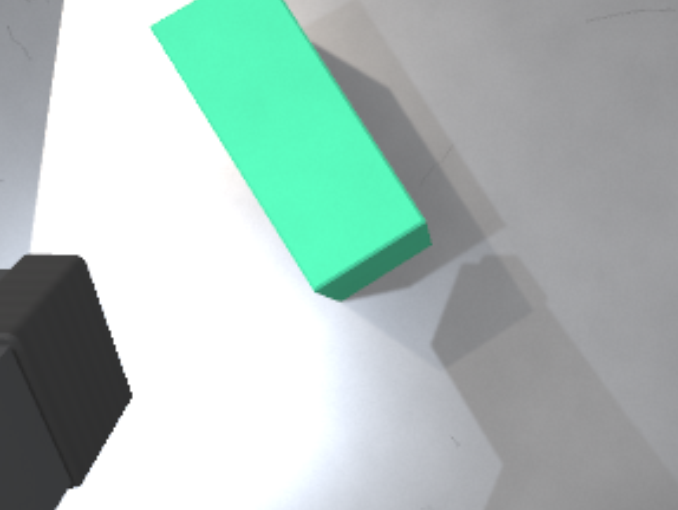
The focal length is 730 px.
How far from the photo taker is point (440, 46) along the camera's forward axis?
0.717ft

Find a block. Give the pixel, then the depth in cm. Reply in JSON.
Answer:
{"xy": [294, 135], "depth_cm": 18.0}

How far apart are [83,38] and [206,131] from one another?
0.05 meters

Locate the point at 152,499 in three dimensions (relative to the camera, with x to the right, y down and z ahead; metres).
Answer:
(-0.050, 0.068, 0.215)

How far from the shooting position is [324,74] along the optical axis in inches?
7.11

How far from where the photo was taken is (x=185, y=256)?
22.2cm

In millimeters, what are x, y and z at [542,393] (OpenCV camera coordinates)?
(58, 39, 201)

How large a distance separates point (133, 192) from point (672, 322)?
16.1cm

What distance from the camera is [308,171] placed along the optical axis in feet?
0.58

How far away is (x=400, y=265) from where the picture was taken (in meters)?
0.21

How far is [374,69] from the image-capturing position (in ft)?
0.72

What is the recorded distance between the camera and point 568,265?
20.4cm

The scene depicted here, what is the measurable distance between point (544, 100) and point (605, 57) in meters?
0.02

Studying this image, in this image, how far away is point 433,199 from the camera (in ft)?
0.70
